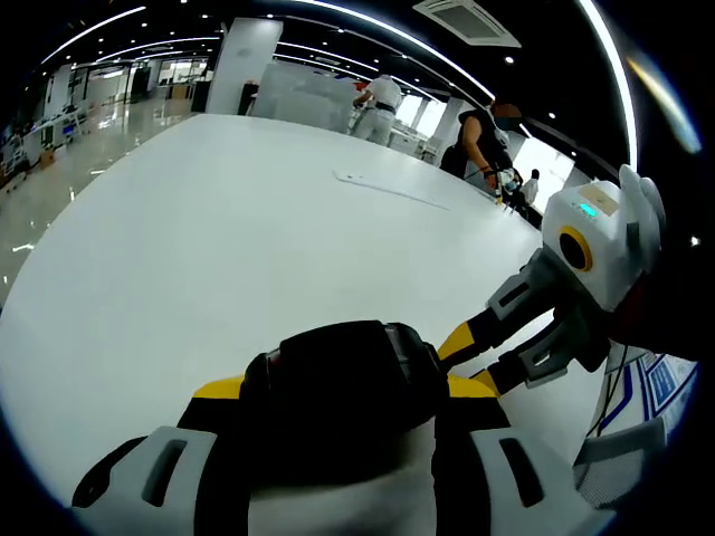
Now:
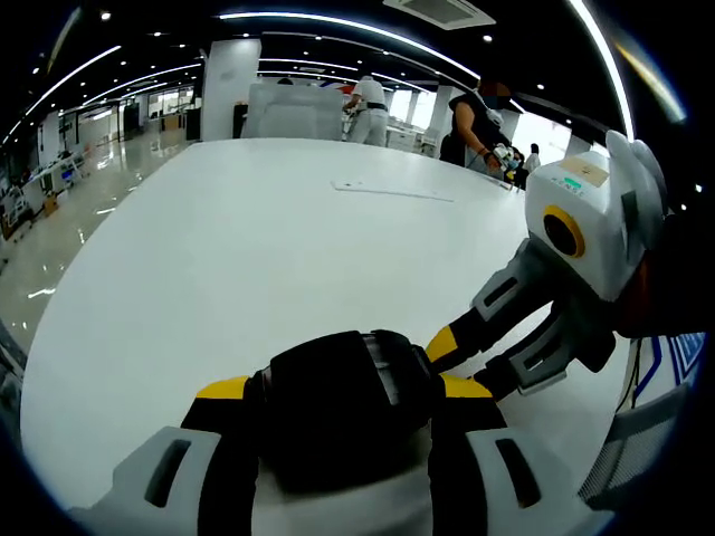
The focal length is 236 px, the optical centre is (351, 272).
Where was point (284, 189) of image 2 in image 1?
[287, 172]
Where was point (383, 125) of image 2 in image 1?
[388, 127]
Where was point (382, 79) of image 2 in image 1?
[396, 82]
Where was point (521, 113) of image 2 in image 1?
[527, 137]
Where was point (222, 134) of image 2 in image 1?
[228, 110]
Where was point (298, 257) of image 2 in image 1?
[296, 241]
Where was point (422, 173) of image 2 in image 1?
[423, 178]
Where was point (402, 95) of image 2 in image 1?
[412, 100]
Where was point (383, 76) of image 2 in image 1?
[397, 79]
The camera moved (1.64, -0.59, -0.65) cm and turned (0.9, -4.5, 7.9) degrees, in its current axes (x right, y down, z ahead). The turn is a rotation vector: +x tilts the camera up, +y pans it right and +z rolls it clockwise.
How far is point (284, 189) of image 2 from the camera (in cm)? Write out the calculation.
Match in image 1: (287, 172)
Lens distortion: too large to triangulate
Depth ≈ 41.4 cm
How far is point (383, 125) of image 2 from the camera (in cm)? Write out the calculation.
Match in image 1: (388, 127)
Lens distortion: too large to triangulate
Depth ≈ 234.1 cm
